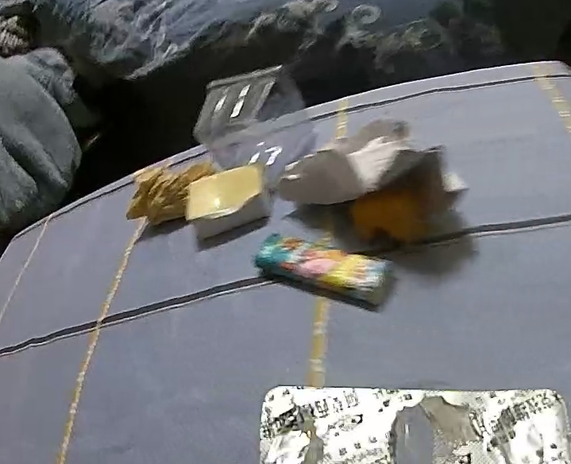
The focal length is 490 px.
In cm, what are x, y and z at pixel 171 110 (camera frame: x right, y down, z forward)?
(-18.1, -19.0, 72.8)

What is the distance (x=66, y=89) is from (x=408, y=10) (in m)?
0.587

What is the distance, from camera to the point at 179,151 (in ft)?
2.606

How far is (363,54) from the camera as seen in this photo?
488mm

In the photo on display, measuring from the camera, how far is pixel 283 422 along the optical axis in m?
0.114

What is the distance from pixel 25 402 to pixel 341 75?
42.9 cm

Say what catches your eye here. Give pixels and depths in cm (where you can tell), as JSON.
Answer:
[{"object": "crumpled grey-white bag", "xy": [355, 167], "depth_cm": 23.2}, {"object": "clear plastic box", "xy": [248, 111]}, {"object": "crumpled brown paper", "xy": [164, 191], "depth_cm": 33.7}, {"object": "colourful wrapper tube", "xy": [323, 270], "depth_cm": 23.8}, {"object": "small white box", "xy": [224, 203], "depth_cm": 30.6}]

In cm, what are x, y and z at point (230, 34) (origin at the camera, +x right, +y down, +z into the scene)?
(-8.2, -25.2, 58.7)

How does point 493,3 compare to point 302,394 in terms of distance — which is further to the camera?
point 493,3

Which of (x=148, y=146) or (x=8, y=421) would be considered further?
(x=148, y=146)

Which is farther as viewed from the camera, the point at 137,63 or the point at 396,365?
the point at 137,63

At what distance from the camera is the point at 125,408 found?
24.1 cm

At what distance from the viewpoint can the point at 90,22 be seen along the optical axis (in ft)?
2.409

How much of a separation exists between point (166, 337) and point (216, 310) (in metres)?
0.033

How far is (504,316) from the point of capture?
0.191 metres

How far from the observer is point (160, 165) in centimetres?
44.0

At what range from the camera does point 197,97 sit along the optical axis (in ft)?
2.228

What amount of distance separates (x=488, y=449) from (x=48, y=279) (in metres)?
0.384
